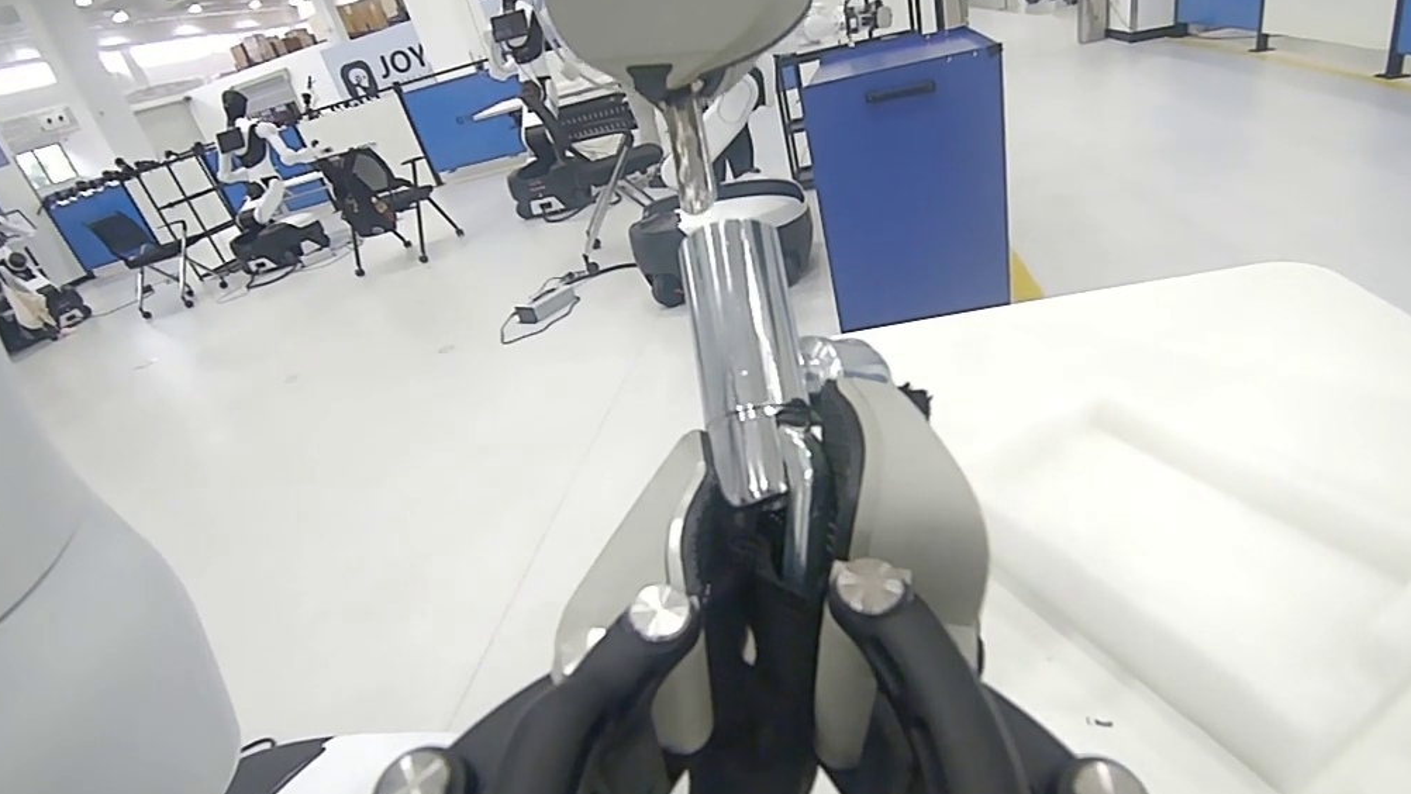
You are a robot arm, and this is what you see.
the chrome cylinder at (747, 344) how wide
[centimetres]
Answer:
1.7 centimeters
